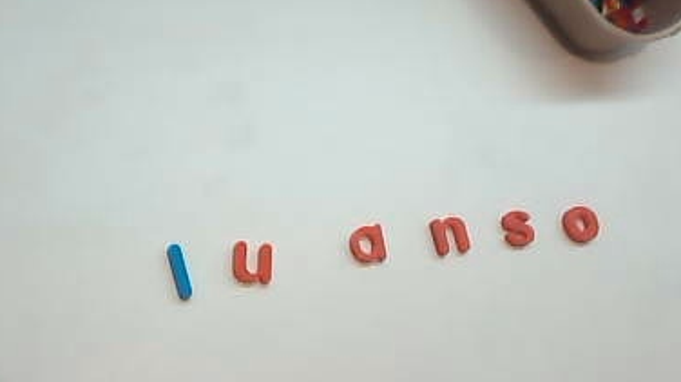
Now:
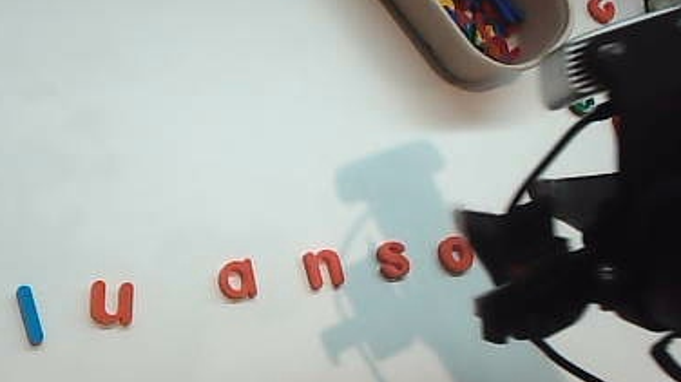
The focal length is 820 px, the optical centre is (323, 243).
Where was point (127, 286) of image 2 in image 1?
[267, 247]
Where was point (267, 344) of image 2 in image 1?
[395, 307]
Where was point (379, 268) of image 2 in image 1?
[504, 236]
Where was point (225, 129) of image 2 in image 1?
[355, 100]
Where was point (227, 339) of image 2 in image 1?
[358, 300]
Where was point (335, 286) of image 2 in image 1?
[461, 253]
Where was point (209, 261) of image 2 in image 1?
[341, 226]
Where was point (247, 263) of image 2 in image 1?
[377, 228]
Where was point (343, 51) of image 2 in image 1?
[467, 25]
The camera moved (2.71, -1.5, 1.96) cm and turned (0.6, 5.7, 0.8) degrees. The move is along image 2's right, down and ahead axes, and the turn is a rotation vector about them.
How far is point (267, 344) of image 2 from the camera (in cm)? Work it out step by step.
Match in image 1: (395, 307)
Lens distortion: small
Corrected for the turn = (395, 307) rotated by (-0.6, -5.7, -0.8) degrees = (314, 315)
Disparity in x = 314 - 267 = 47 px
Pixels from centre = 314 - 323 = -9 px
Depth = (focal length · move right - pixels from centre · move ahead) / disparity = (820 · 2.71 - (-9) · 1.96) / 47 = (2222.2 - (-17.64)) / 47 = 2239.84 / 47 = 47.7 cm
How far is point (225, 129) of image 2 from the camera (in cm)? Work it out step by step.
Match in image 1: (355, 100)
Lens distortion: small
Corrected for the turn = (355, 100) rotated by (-0.6, -5.7, -0.8) degrees = (271, 109)
Disparity in x = 271 - 225 = 46 px
Pixels from centre = 271 - 323 = -52 px
Depth = (focal length · move right - pixels from centre · move ahead) / disparity = (820 · 2.71 - (-52) · 1.96) / 46 = (2222.2 - (-101.92)) / 46 = 2324.12 / 46 = 50.5 cm
